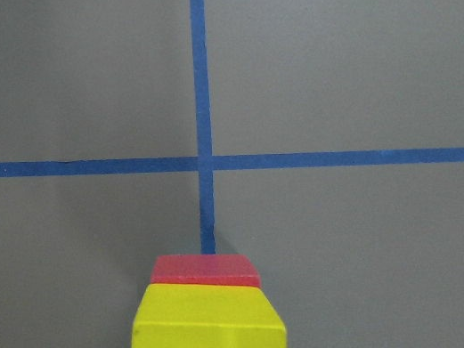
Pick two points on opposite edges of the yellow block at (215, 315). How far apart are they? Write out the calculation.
Physical span ≈ 5.9 cm
Edges: (135, 315), (278, 315)
Span in the image = 278 - 135 = 143 px
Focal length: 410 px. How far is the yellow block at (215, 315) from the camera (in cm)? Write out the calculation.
Depth = focal length × physical span / span in the image = 410 × 5.9 / 143 = 16.9 cm
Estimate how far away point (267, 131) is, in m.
0.289
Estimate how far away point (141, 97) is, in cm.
29.0
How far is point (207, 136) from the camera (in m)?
0.288
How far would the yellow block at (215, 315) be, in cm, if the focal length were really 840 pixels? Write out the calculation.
Depth = focal length × physical span / span in the image = 840 × 5.9 / 143 = 34.7 cm
